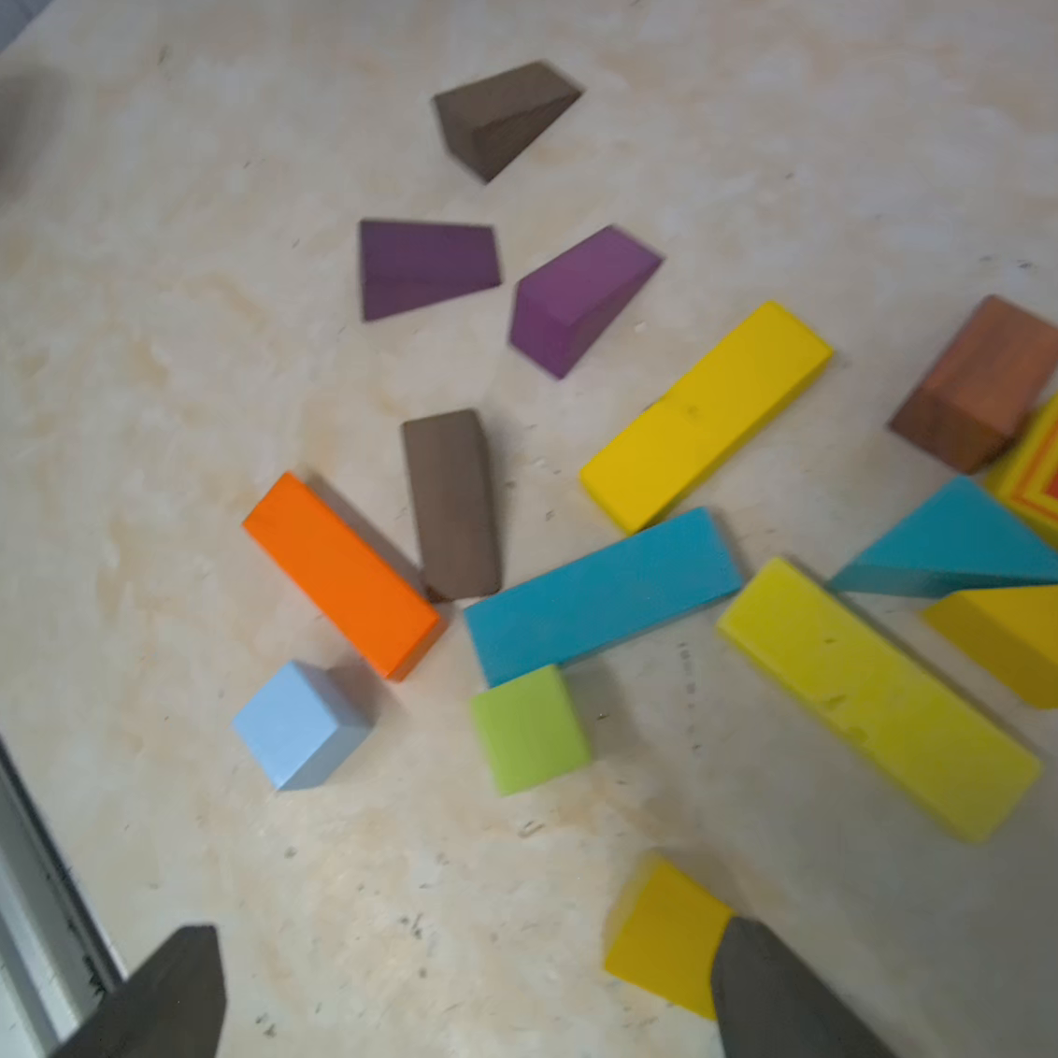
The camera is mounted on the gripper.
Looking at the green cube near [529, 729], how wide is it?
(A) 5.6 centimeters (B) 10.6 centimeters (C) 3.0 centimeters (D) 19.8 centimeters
(C)
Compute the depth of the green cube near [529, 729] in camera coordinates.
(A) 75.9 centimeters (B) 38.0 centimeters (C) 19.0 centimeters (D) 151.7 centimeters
(C)
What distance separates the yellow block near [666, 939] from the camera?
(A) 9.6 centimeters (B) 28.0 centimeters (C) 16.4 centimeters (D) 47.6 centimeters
(C)
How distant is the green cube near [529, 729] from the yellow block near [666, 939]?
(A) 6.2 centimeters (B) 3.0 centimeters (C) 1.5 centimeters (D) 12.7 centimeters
(A)
